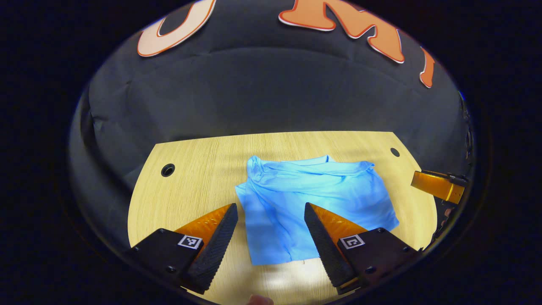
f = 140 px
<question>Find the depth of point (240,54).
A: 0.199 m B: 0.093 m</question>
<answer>A</answer>
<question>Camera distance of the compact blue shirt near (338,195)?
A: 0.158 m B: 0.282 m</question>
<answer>B</answer>
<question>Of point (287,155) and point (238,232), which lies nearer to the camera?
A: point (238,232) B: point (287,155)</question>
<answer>A</answer>
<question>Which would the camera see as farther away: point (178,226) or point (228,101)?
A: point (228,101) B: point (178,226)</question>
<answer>A</answer>
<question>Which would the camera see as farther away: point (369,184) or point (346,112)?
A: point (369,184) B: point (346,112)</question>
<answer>B</answer>
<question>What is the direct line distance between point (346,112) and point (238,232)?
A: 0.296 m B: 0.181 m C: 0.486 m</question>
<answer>C</answer>
